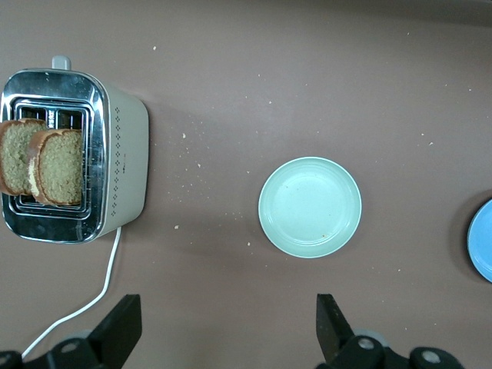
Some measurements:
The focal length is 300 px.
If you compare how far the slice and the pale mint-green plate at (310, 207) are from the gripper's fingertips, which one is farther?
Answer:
The pale mint-green plate
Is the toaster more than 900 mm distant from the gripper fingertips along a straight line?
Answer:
No
